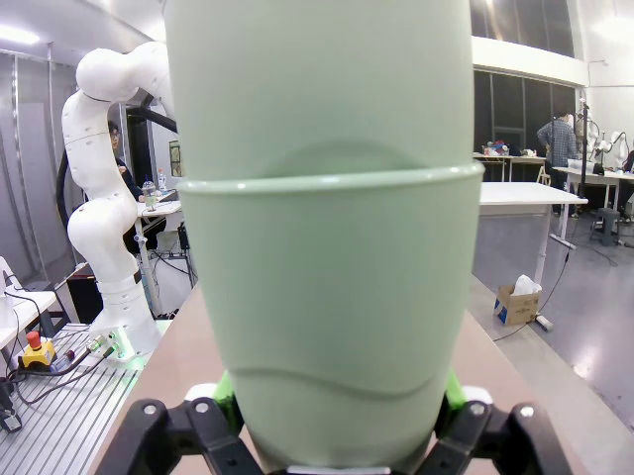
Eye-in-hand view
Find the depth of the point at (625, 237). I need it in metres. roughly 3.56 m
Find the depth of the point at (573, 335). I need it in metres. roughly 1.95 m
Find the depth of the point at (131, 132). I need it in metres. roughly 3.83 m
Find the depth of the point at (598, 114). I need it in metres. roughly 4.48 m
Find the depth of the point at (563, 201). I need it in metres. roughly 1.69 m
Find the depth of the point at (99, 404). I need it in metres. roughly 0.63 m
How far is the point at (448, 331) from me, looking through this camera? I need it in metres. roughly 0.08 m
